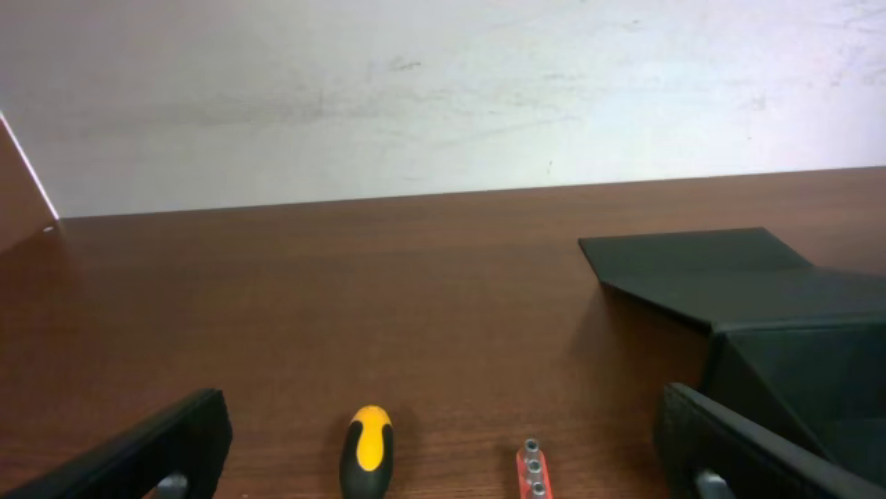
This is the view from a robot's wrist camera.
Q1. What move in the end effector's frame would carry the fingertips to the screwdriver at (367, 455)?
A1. left by 0.041 m, then down by 0.136 m, then forward by 0.100 m

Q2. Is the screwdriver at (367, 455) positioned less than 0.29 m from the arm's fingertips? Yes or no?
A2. yes

